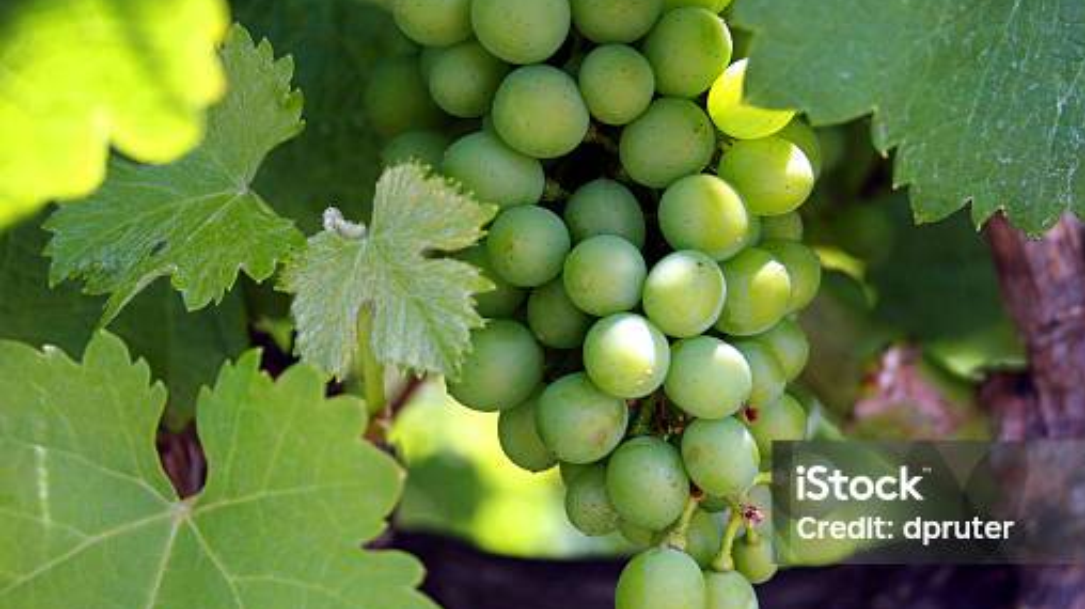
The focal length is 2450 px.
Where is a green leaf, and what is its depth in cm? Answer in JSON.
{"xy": [191, 199], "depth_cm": 35.7}
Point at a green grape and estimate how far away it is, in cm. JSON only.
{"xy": [661, 599], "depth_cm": 32.4}
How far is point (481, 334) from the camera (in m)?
0.34
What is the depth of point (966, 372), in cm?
46.4
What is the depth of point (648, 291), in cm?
33.1
